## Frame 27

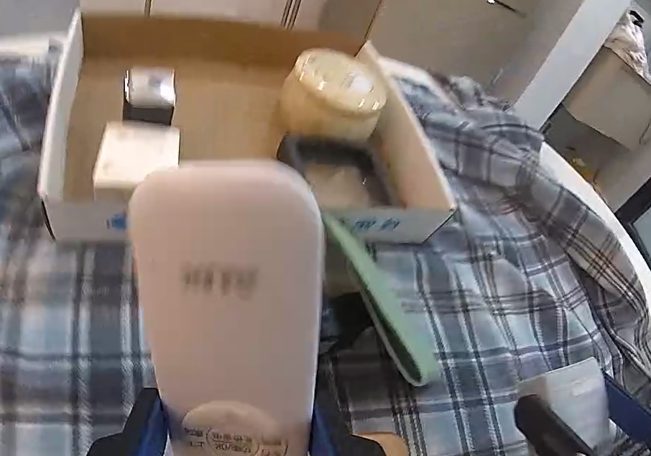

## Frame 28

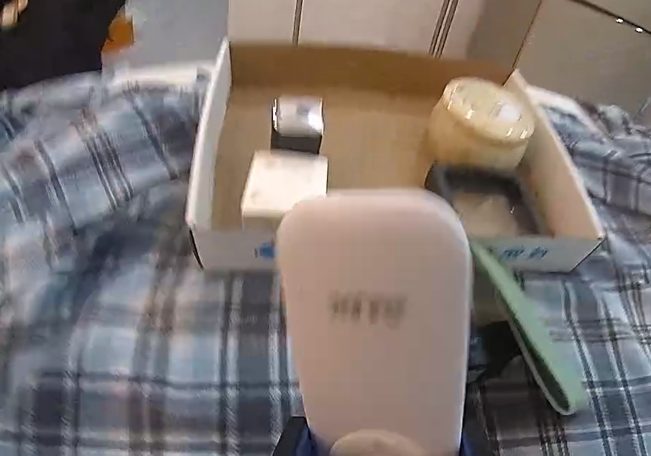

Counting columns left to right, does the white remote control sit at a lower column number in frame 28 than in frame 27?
no
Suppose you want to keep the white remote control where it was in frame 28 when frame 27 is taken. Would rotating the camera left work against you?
no
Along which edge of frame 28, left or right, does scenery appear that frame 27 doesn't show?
left
